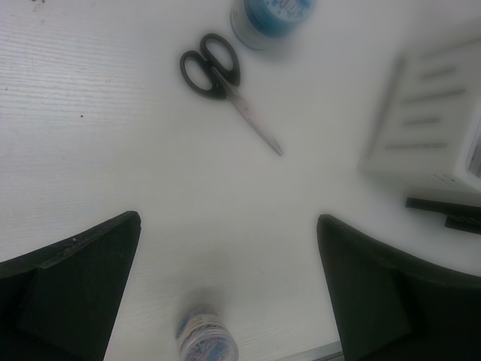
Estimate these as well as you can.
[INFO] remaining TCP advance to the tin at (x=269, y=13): 211 millimeters
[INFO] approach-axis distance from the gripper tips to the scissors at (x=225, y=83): 209 millimeters
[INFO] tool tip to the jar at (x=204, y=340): 198 millimeters
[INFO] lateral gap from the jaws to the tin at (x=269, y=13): right by 34 millimeters
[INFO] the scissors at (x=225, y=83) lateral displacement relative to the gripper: left by 9 millimeters
